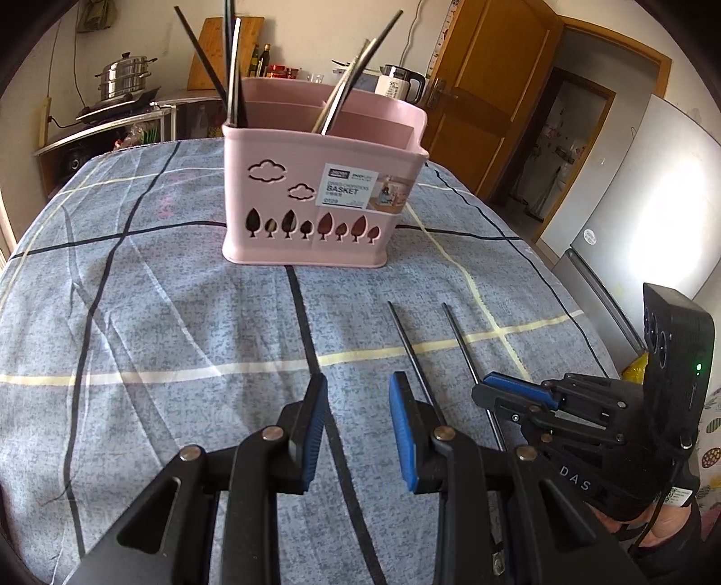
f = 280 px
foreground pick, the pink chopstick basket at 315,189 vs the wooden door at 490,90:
pink chopstick basket
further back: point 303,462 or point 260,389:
point 260,389
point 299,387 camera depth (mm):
155
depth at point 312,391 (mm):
105
